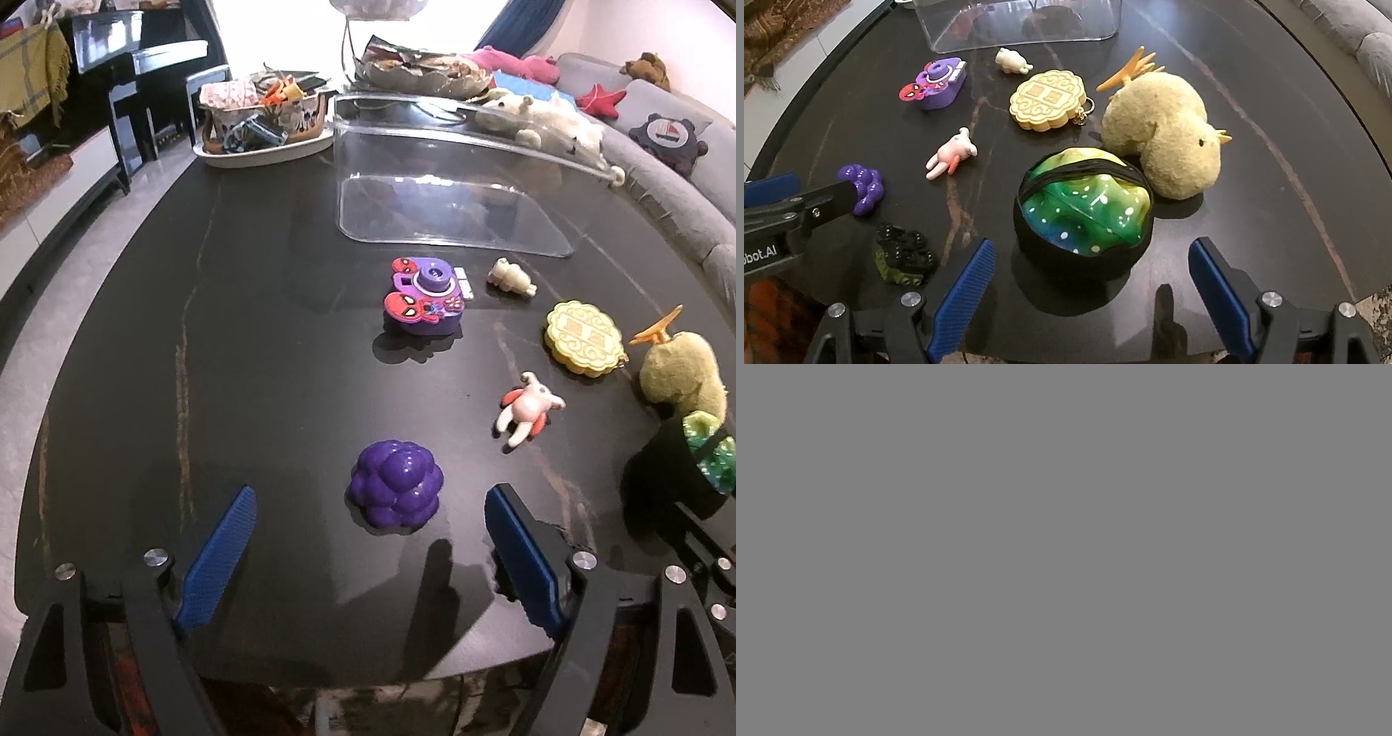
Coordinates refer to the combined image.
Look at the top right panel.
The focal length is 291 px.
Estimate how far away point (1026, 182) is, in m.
0.12
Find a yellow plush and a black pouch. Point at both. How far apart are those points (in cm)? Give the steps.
Yellow plush: at (1167, 134), depth ≈ 14.7 cm
Black pouch: at (1084, 205), depth ≈ 10.3 cm
Difference in the image plane ≈ 5.1 cm
Depth difference = 14.7 - 10.3 = 4.4 cm
Straight-line distance = sqrt(difference in the image plane^2 + depth difference^2) = sqrt(5.1^2 + 4.4^2) = 6.7 cm
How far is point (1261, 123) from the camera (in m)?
0.21
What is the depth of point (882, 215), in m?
0.16
